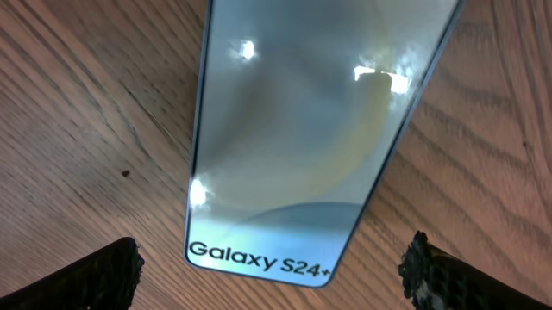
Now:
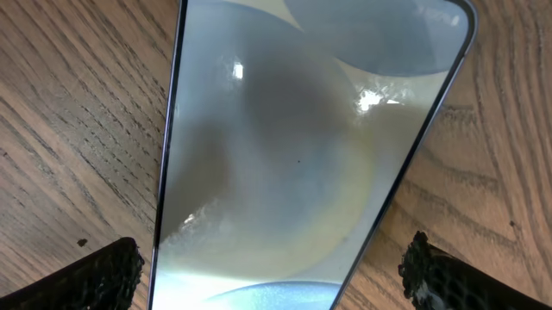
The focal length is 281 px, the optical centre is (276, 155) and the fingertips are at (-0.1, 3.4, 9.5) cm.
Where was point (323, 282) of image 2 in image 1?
[344, 203]
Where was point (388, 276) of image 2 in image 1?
[406, 202]
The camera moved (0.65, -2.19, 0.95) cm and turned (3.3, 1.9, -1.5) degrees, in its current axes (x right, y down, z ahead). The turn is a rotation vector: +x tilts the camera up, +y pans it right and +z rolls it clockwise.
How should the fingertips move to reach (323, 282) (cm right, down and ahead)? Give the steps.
Match in image 1: (344, 203)
Lens distortion: small
With the camera's turn undone = (344, 203) rotated by (-3.3, -1.9, 1.5) degrees = (333, 221)
Parallax in y = 221 − 282 = -61 px
Pixels from centre = 221 − 155 = 66 px
Depth = (focal length × move down − pixels from centre × move ahead) ÷ parallax = (281 × (-2.19) − 66 × 0.95) ÷ (-61) = (-615.39 − 62.7) ÷ (-61) = -678.09 ÷ (-61) = 11.1 cm
Right of the camera = (x − centre x) × depth ÷ focal length = (323 − 276) × 11.1 ÷ 281 = 1.9 cm
Down from the camera = (y − centre y) × depth ÷ focal length = (282 − 155) × 11.1 ÷ 281 = 5.0 cm
From the fingertips = (right, down, depth) − fingertips = (1.9, 5.0, 11.1) − (-0.1, 3.4, 9.5) = (2.0, 1.6, 1.6) cm
If I closed now, would that point be between the fingertips? no
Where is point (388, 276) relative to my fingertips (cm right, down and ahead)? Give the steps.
Match in image 1: (406, 202)
Lens distortion: small
With the camera's turn undone = (406, 202) rotated by (-3.3, -1.9, 1.5) degrees = (395, 221)
Parallax in y = 221 − 276 = -55 px
Pixels from centre = 221 − 155 = 66 px
Depth = (focal length × move down − pixels from centre × move ahead) ÷ parallax = (281 × (-2.19) − 66 × 0.95) ÷ (-55) = (-615.39 − 62.7) ÷ (-55) = -678.09 ÷ (-55) = 12.3 cm
Right of the camera = (x − centre x) × depth ÷ focal length = (388 − 276) × 12.3 ÷ 281 = 4.9 cm
Down from the camera = (y − centre y) × depth ÷ focal length = (276 − 155) × 12.3 ÷ 281 = 5.3 cm
From the fingertips = (right, down, depth) − fingertips = (4.9, 5.3, 12.3) − (-0.1, 3.4, 9.5) = (5.0, 1.9, 2.8) cm
If I closed now, would that point be between the fingertips? no
